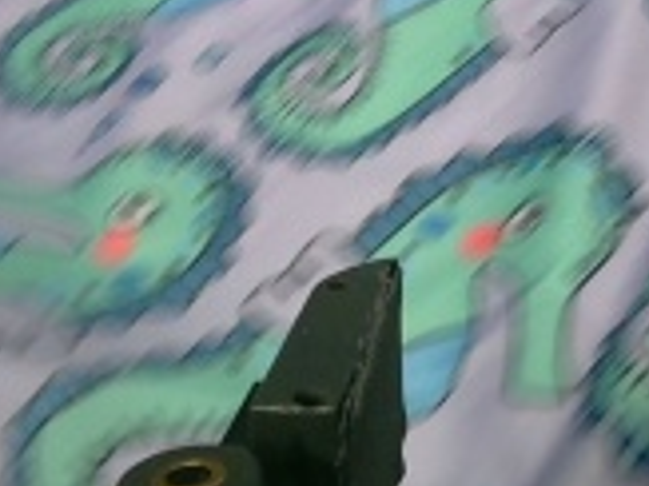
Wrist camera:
> Work out how far pixel 240,113 is from the camera's viewpoint. (in centimetres)
20.4 cm
> Any idea how far pixel 372,480 is from the cloth at 447,37, in centimetres?
13.9 cm
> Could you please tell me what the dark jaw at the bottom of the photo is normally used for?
Gripping objects
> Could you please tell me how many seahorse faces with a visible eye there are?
There are two seahorse faces with a visible eye.
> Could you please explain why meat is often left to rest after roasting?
Resting helps the meat keep its juices when it is carved.
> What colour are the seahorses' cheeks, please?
Orange-red
